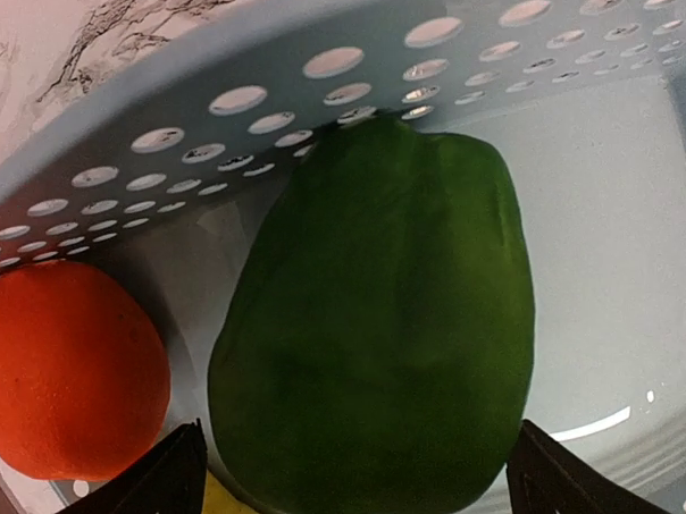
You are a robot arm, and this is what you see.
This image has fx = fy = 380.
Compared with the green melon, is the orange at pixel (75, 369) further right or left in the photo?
Left.
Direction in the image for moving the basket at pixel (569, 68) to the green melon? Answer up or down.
Down.
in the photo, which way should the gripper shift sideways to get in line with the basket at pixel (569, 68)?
Right.
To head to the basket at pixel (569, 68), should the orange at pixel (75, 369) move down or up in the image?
Up.
